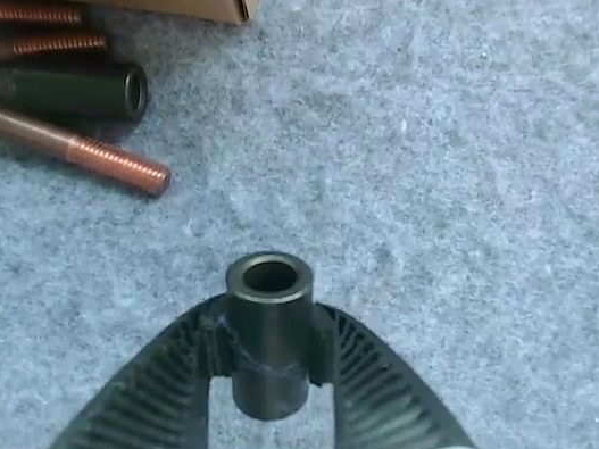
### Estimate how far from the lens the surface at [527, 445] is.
Depth: 14.9 cm.

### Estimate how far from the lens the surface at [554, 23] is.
Depth: 15.9 cm.

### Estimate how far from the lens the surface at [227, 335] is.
Depth: 11.2 cm.

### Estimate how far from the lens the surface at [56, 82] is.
Depth: 15.8 cm.

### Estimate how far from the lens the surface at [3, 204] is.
Depth: 17.3 cm.

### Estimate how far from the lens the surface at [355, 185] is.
Depth: 16.2 cm.

